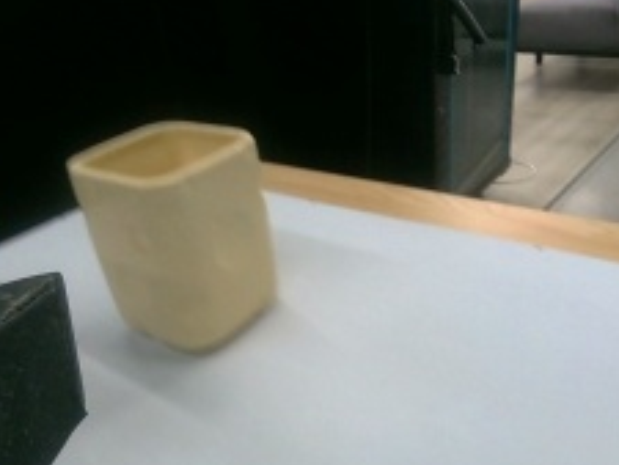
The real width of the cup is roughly 10.0 cm.
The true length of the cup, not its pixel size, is 14.1 cm.
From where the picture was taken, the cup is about 29.2 cm away.
